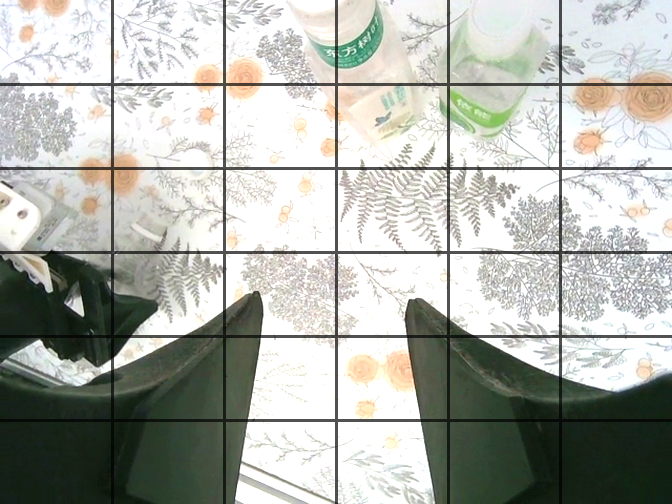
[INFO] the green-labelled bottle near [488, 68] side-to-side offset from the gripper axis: Right by 3.4 inches.
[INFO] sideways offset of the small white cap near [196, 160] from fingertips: Left by 5.7 inches.
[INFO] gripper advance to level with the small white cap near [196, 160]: 10.3 inches.
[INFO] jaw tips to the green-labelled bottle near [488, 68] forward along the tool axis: 5.9 inches.
